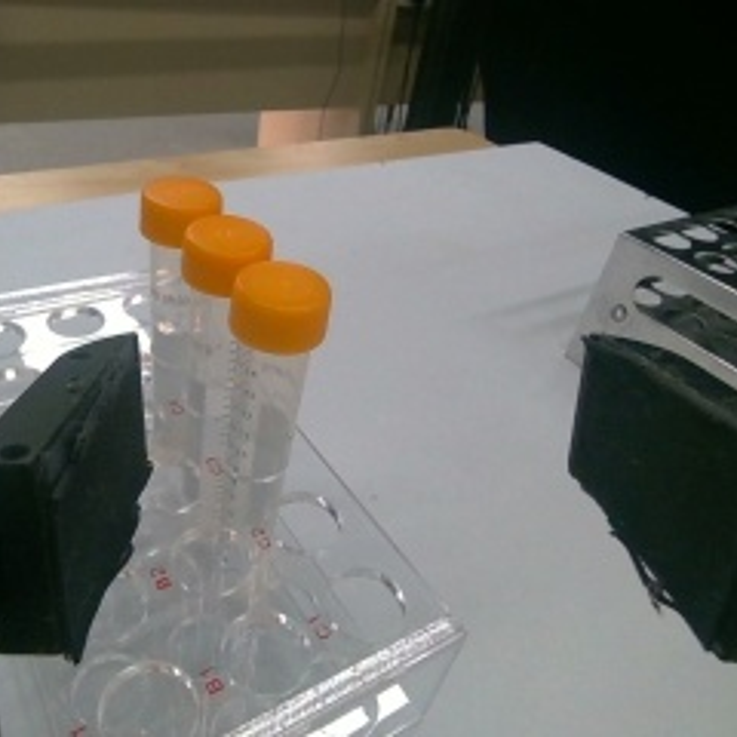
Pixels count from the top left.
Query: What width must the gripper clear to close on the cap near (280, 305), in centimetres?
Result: About 2.0 cm
